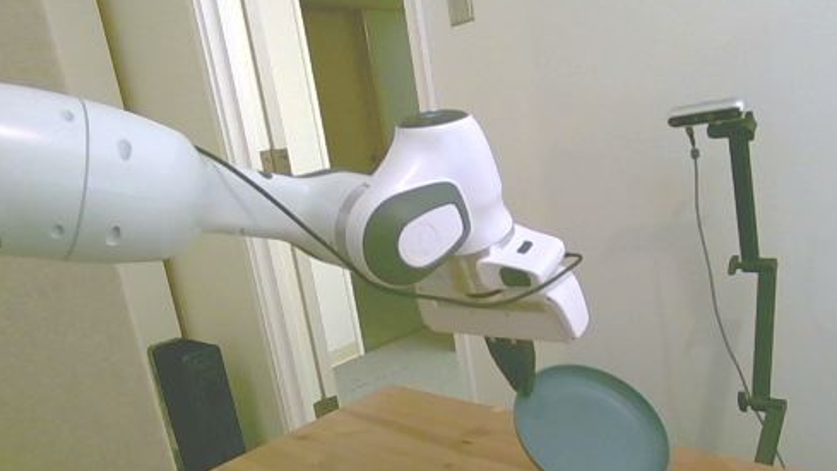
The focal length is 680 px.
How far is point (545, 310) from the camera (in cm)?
69.2
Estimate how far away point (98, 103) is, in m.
0.44
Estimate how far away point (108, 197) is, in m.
0.42
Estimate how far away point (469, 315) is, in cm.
75.3
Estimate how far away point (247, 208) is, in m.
0.61
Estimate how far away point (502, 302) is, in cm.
71.8
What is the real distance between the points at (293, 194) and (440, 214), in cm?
15.2
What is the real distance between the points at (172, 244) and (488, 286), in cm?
30.3
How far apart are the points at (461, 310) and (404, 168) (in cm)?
20.6
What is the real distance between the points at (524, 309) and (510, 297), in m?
0.02
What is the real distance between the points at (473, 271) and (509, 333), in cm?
9.9
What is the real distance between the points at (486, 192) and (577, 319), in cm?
16.0
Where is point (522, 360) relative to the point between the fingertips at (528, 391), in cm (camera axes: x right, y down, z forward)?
-0.8, -4.1, -4.6
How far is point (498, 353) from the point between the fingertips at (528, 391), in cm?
6.8
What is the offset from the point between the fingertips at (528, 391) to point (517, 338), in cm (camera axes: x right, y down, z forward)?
-1.5, -6.7, -6.5
